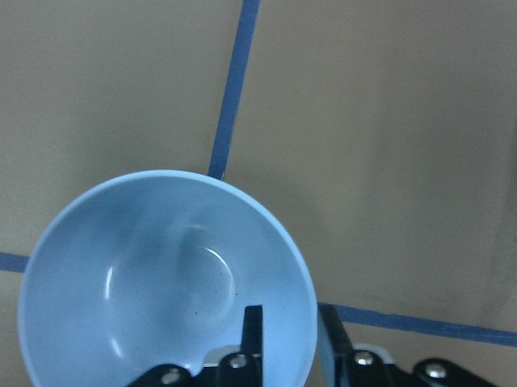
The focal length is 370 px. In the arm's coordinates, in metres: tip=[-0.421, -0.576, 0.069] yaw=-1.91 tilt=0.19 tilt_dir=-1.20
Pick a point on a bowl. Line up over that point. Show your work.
Bowl: at (162, 282)
Where the gripper would land: (272, 300)
Error right in the image ≈ -0.061 m
Error up in the image ≈ 0.010 m
Image right, in the arm's axes = (cos(yaw), sin(yaw)) = (cos(-1.91), sin(-1.91)) = (-0.333, -0.943)
Image up, in the arm's axes = (-sin(yaw), cos(yaw)) = (0.943, -0.333)
Move = error right × image right + error up × image up = -0.061 × (-0.333, -0.943) + 0.010 × (0.943, -0.333) = (0.030, 0.054) m
Goal = tip + move = (-0.421, -0.576) + (0.030, 0.054) = (-0.391, -0.522) m
Length of the move = √(0.030² + 0.054²) = 0.062 m
Lined up to begin with (within 0.02 m)? 0.062 ≥ 0.02, so no
